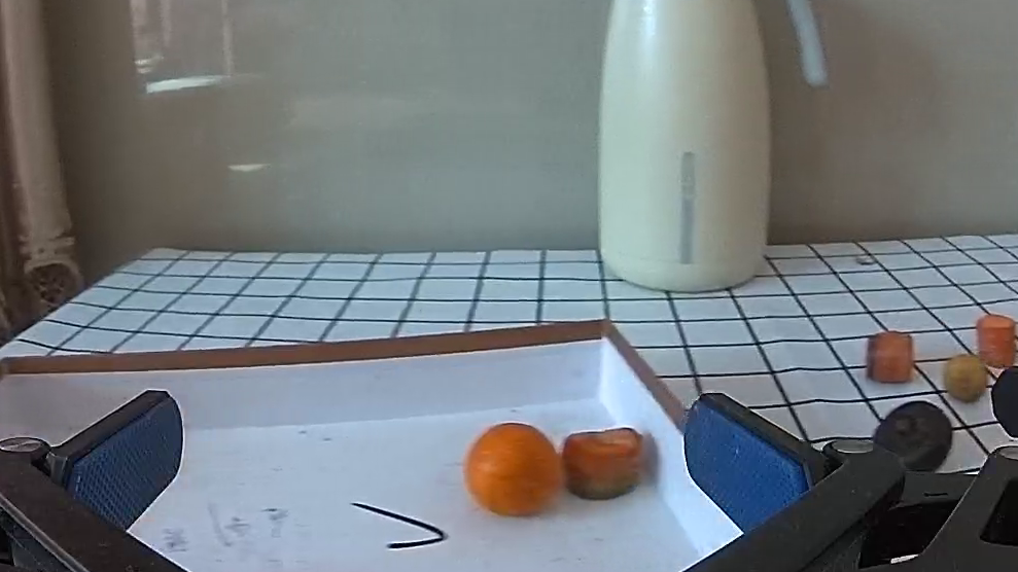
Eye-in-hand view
The gripper's maximum opening is 1 in. Is the orange at (514, 466) too wide to go between the fingers? True or false? Answer: true
To get to the cream thermos jug, what vertical direction in the photo does the white tray at (290, 434) need to move in? Answer: up
in the frame, does the orange at (514, 466) sit left or right of the cream thermos jug? Answer: left
Across the image, toward the small peach-coloured fruit at (599, 462), which way does the white tray at (290, 434) need to go? Left or right? Answer: right
Where is the cream thermos jug vertically in the frame compared to the orange at (514, 466), up or down? Answer: up
How does the small peach-coloured fruit at (599, 462) compare with the cream thermos jug in distance from the camera? Answer closer or farther. Answer: closer
would the cream thermos jug travel farther from the camera or closer to it on its way to the orange at (514, 466)? Answer: closer
